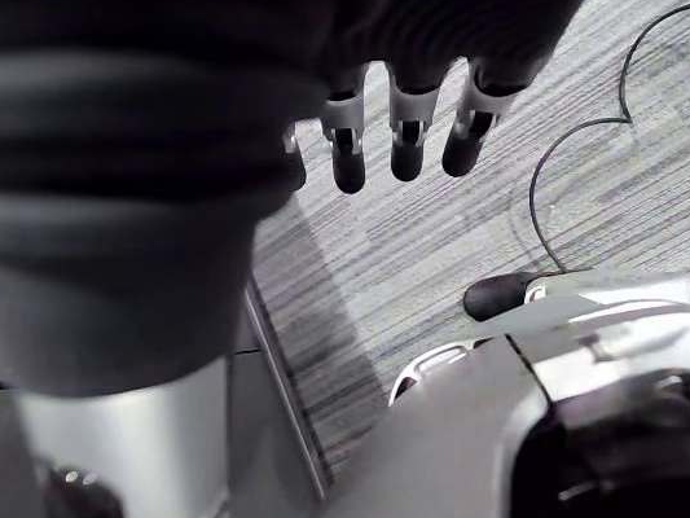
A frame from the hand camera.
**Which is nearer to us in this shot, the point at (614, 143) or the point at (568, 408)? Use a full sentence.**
Of the point at (568, 408) and the point at (614, 143), the one nearer the lens is the point at (568, 408).

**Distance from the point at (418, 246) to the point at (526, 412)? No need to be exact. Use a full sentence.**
The vector from the point at (526, 412) to the point at (418, 246) has a length of 55 centimetres.

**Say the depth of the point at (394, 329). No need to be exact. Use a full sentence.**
The range from the camera to the point at (394, 329) is 65 centimetres.

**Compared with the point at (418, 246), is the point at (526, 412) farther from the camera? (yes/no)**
No

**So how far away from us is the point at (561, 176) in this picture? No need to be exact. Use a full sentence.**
The point at (561, 176) lies at roughly 58 centimetres from the camera.

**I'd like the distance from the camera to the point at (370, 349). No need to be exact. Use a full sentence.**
The point at (370, 349) is at a depth of 66 centimetres.

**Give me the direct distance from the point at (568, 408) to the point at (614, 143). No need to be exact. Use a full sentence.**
Measured point to point, the point at (568, 408) and the point at (614, 143) are 59 centimetres apart.

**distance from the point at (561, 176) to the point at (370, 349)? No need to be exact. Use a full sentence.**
The estimated distance from the point at (370, 349) to the point at (561, 176) is 40 centimetres.

